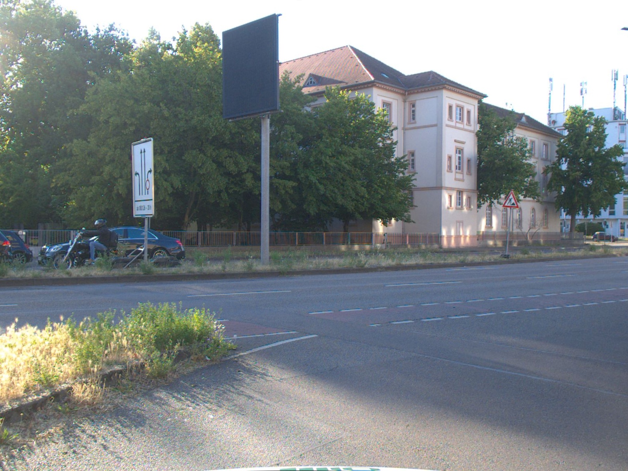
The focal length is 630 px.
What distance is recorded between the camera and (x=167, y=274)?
16.8 m

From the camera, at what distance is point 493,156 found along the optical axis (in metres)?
54.1

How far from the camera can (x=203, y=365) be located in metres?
7.16

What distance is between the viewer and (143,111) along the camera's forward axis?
34.0 meters

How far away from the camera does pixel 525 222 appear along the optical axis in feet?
240

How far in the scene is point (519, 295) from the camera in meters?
14.9

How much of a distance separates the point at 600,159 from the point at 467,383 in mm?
74085

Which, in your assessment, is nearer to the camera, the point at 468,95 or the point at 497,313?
the point at 497,313

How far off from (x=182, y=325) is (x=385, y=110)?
47.8m

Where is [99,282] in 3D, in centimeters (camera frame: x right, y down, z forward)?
(-536, 112, 1571)

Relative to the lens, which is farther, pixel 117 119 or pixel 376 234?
pixel 376 234

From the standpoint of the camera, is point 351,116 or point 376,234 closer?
point 351,116

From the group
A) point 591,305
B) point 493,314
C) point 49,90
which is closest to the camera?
point 493,314

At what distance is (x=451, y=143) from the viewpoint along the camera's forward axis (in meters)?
53.4

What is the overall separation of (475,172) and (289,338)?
50.2 m

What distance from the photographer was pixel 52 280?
1507cm

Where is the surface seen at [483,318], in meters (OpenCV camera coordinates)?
(2.97, 1.38, 11.23)

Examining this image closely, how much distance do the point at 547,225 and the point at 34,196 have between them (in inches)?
2337

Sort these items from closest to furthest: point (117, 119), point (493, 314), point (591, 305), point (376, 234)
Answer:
point (493, 314) → point (591, 305) → point (117, 119) → point (376, 234)

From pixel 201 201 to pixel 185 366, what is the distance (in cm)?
3137

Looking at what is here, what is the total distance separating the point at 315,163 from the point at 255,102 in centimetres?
1907

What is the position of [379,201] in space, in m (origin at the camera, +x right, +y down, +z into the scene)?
(4.46, -2.18, 43.56)

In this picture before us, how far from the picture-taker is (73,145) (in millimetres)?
37286
